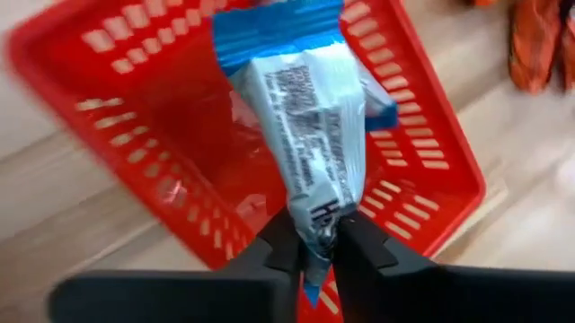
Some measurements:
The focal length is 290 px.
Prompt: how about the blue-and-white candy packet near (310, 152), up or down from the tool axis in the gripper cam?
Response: Aiming the end effector at the blue-and-white candy packet near (310, 152) requires, in the camera image, a move up.

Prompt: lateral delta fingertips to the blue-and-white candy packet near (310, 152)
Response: In the left-right direction, the blue-and-white candy packet near (310, 152) is displaced from the claw by 0.5 cm left.

